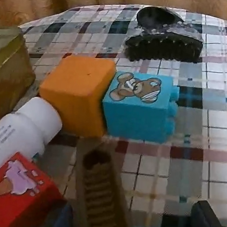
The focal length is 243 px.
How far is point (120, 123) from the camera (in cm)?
14.9
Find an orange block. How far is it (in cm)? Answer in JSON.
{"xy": [79, 95], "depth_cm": 13.6}
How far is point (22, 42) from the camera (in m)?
0.18
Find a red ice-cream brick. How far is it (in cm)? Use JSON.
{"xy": [15, 198], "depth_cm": 10.2}
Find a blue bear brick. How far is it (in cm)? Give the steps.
Position in the image: (140, 107)
Edge pixels: (101, 102), (176, 111)
Size in pixels = √((176 - 101)² + (111 - 102)²) = 76 px
Physical size ≈ 4.4 cm
Distance from the camera = focal length · physical size / size in pixels = 243 · 4.4 / 76 = 14.1 cm
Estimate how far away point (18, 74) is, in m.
0.19
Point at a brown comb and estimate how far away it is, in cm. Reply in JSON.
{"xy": [106, 217], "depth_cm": 11.4}
